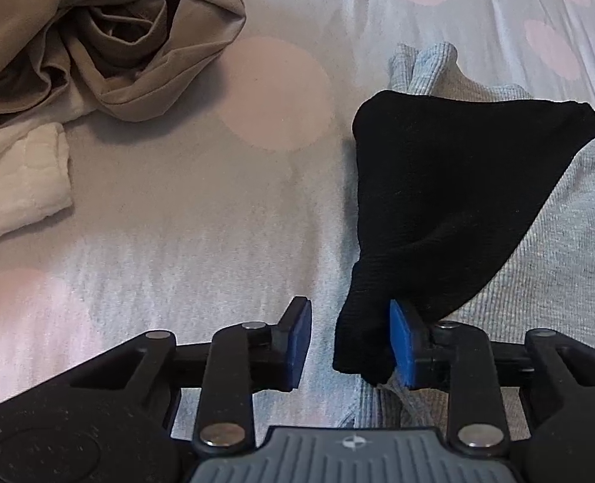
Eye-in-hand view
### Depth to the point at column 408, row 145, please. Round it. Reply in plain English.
7 in, roughly.

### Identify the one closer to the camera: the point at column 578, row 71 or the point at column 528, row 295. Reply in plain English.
Pretty sure it's the point at column 528, row 295.

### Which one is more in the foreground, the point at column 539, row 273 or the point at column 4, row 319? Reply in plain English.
The point at column 4, row 319, by the look of it.

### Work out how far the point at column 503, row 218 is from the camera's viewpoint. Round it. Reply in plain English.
It's roughly 8 in from the lens.

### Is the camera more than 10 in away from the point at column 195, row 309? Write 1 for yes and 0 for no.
0

